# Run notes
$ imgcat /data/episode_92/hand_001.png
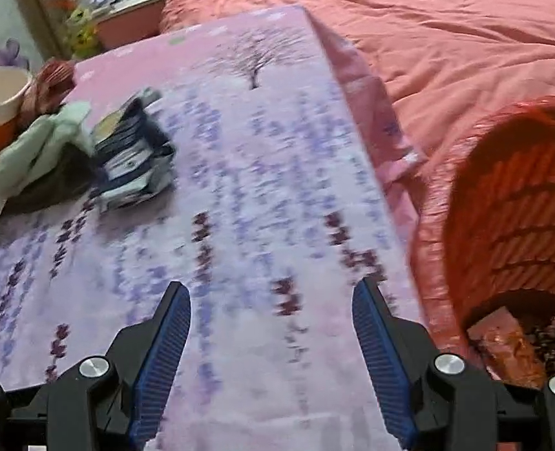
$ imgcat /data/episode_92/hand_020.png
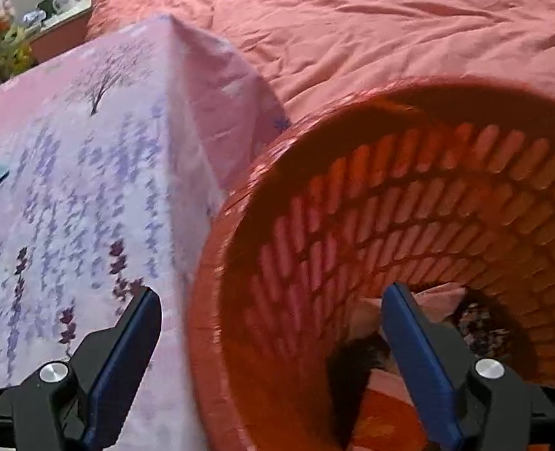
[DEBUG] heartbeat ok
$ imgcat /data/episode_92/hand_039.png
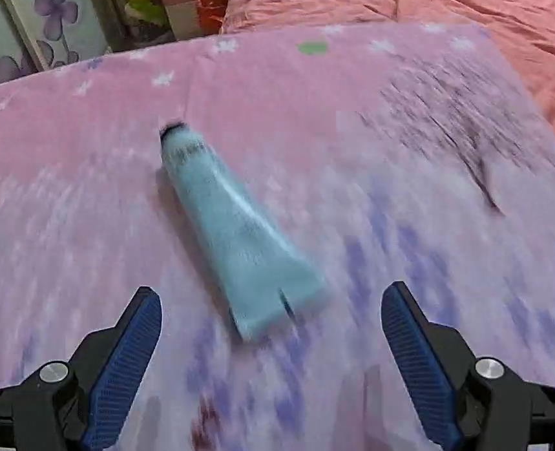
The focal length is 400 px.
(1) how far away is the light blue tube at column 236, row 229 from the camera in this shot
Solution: 15.4 cm
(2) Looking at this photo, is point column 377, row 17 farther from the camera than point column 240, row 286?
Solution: Yep
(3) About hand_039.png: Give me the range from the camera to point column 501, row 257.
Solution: 14.4 cm
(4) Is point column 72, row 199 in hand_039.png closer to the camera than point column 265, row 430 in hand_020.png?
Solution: Nope
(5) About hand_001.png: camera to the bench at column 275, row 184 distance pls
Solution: 21.6 cm
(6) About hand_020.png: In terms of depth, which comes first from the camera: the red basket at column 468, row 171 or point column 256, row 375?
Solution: Point column 256, row 375
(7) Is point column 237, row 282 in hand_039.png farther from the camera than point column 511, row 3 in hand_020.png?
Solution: Nope
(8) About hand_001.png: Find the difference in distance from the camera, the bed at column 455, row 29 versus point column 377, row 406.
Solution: 70.2 cm
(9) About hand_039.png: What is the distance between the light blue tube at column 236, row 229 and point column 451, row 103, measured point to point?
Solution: 14.4 cm
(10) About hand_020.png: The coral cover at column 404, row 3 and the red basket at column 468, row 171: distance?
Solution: 78.3 cm
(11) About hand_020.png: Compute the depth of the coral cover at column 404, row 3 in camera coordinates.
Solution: 83.8 cm
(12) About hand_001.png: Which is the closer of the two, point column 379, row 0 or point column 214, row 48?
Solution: Point column 214, row 48
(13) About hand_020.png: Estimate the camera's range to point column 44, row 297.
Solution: 17.5 cm
